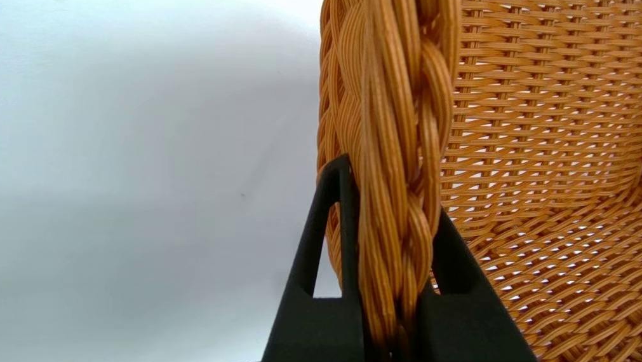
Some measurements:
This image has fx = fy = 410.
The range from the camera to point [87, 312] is 24.8 centimeters.
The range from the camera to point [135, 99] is 25.2 centimeters.
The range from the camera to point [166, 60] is 26.0 centimeters.
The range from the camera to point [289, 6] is 30.6 centimeters.
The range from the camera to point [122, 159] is 25.1 centimeters.
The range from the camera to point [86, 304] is 24.7 centimeters.
